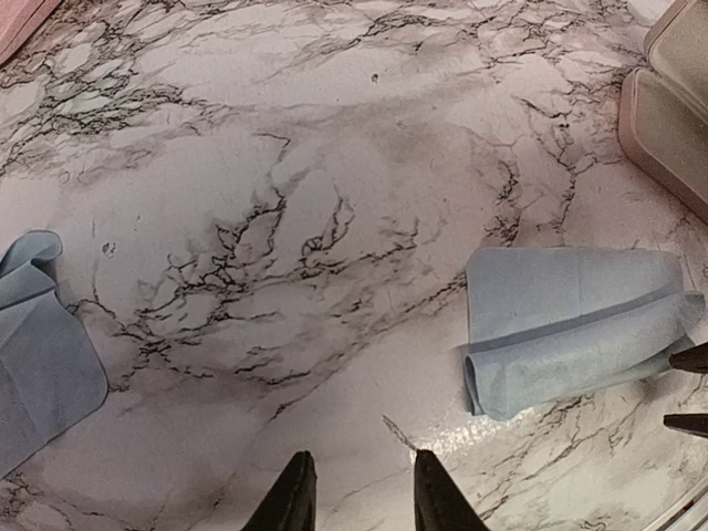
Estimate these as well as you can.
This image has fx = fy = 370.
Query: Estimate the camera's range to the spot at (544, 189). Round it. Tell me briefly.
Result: The spot at (544, 189) appears at a camera distance of 16cm.
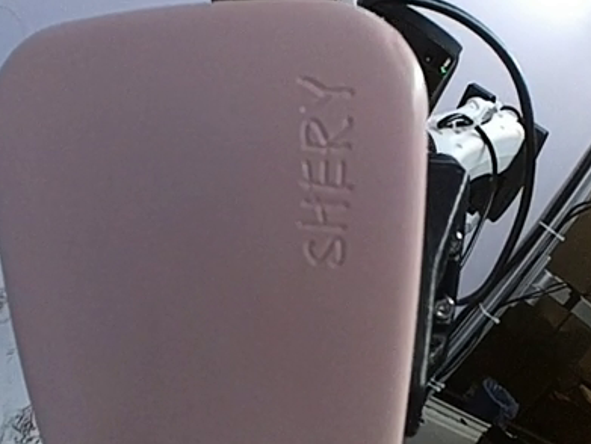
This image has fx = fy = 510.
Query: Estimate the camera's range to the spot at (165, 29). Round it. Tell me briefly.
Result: The spot at (165, 29) appears at a camera distance of 6cm.
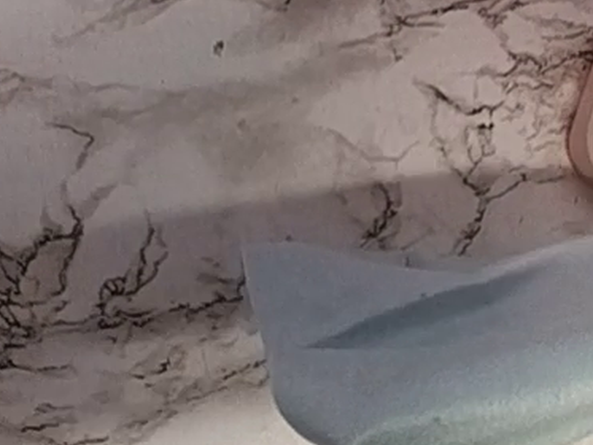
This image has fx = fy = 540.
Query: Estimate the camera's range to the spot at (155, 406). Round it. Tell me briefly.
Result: The spot at (155, 406) appears at a camera distance of 16cm.
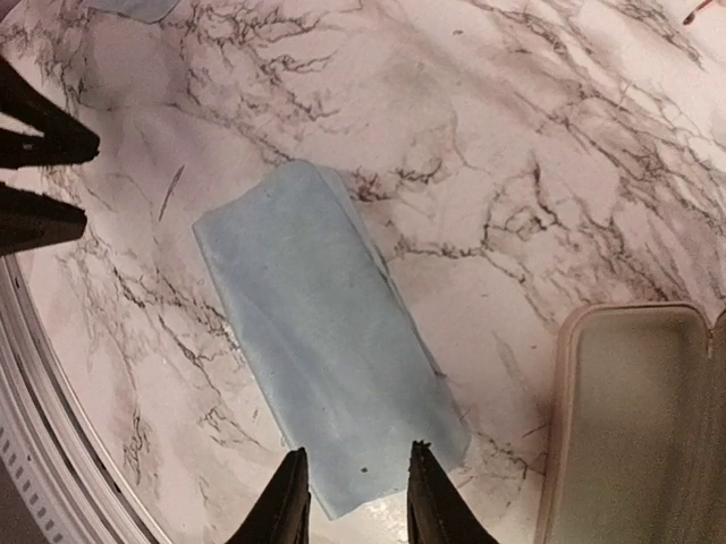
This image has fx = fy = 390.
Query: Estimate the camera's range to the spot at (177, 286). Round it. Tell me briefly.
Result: The spot at (177, 286) appears at a camera distance of 17cm.
